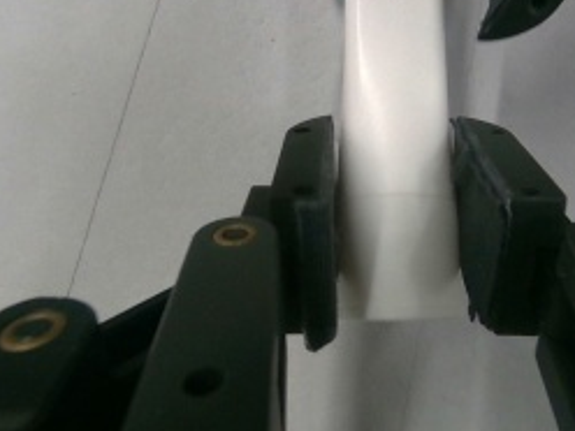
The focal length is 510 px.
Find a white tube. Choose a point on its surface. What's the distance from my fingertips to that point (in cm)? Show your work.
Where the fingertips would meet: pixel (381, 186), depth ≈ 10.8 cm
White tube: pixel (402, 281), depth ≈ 7.9 cm
Ahead = object depth − fingertip depth = 7.9 − 10.8 = -2.9 cm
Right of the fingertips ≈ 0.2 cm
Down from the fingertips ≈ 1.6 cm
Total distance = √(ahead² + right² + down²) = √((-2.9)² + 0.2² + 1.6²) = 3.3 cm
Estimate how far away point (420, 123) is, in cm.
8.4
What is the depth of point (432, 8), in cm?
8.9
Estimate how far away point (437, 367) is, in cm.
12.3
